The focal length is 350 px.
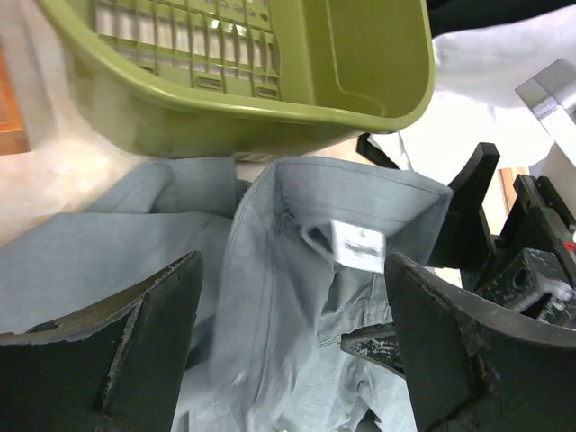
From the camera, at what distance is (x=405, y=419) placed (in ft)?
1.194

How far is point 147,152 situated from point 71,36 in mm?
150

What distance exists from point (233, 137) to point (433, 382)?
0.206 m

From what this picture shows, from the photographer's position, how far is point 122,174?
309mm

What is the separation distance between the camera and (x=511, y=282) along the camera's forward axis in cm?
14.4

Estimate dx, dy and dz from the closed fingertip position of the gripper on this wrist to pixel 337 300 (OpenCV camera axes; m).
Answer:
(0.038, 0.054, 0.158)

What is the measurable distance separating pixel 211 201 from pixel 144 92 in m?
0.159

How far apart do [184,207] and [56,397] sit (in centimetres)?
26.4

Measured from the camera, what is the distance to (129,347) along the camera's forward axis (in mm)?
83

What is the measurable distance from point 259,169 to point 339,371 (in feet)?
0.718

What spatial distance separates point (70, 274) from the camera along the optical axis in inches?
9.72

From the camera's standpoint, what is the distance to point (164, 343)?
0.105 metres

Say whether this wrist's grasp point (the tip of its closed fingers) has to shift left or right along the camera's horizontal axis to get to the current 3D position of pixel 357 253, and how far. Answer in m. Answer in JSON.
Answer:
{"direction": "right", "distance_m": 0.034}

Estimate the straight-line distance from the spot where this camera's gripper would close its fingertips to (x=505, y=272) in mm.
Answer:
90

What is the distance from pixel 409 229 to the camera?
20.4 centimetres

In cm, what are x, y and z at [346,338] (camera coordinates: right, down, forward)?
(3.2, 7.2, 20.7)

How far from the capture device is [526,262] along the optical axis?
13.7cm

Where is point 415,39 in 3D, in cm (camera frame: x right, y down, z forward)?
(10.4, -15.1, 29.6)

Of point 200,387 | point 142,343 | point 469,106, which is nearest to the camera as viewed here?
point 142,343

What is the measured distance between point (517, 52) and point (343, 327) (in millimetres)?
313

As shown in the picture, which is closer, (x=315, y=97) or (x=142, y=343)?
(x=142, y=343)

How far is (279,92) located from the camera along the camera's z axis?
38.7 centimetres

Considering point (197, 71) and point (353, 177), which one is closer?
point (353, 177)

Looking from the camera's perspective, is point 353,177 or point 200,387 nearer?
point 353,177

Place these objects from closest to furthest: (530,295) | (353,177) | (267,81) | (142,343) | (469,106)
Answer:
(142,343) → (530,295) → (353,177) → (267,81) → (469,106)

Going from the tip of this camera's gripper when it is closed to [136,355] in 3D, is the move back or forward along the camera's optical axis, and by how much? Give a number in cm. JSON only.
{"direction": "back", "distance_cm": 6.2}

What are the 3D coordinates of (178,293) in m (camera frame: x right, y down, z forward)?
(-0.038, 0.026, 0.117)
